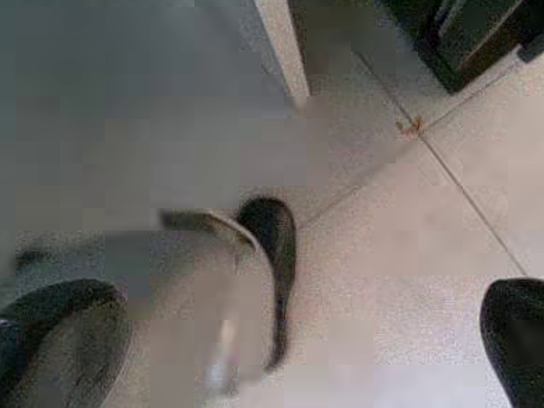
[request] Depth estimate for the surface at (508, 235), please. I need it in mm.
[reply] 547mm
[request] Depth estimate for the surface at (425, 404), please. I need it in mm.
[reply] 566mm
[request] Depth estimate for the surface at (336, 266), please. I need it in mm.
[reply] 579mm
